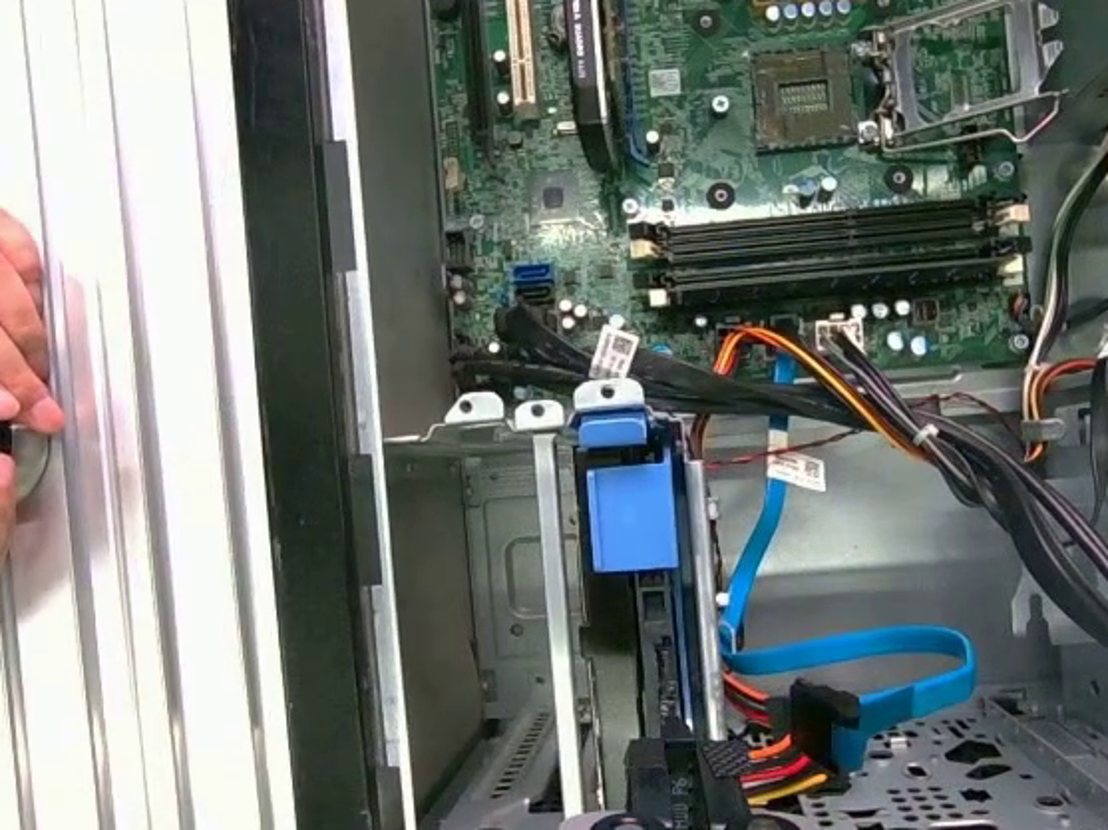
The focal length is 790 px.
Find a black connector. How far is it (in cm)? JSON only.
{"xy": [820, 707], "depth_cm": 15.9}
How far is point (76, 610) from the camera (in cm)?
37.6
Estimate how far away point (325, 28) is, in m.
0.192
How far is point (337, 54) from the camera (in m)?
0.192
